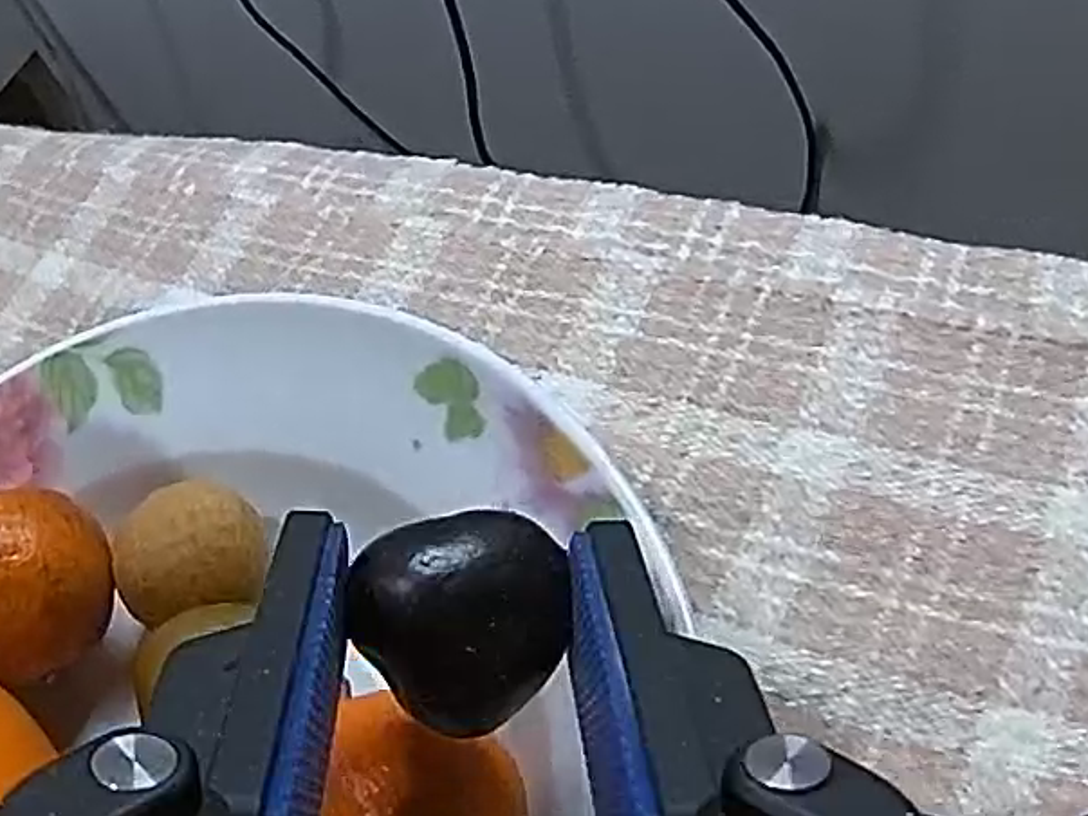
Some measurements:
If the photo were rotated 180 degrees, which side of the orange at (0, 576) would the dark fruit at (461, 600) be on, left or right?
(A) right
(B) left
(B) left
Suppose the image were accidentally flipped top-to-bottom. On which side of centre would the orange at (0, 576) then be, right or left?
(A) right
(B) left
(B) left
